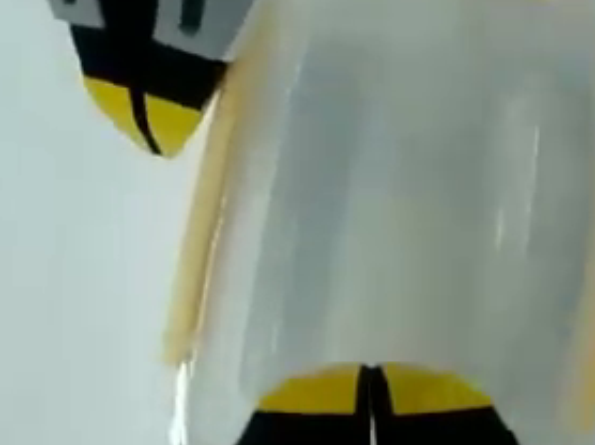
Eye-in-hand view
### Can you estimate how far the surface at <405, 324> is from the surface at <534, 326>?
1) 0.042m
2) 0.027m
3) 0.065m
3

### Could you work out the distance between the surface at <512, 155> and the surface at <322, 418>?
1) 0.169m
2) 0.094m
1

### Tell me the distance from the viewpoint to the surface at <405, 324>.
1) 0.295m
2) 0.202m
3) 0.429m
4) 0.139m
2

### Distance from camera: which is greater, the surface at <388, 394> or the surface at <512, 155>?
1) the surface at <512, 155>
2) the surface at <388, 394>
1

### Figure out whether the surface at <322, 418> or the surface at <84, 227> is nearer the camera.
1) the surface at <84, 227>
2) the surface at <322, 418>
2

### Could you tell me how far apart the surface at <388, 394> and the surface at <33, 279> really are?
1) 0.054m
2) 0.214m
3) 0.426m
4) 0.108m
2

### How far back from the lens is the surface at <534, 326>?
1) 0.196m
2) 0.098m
1

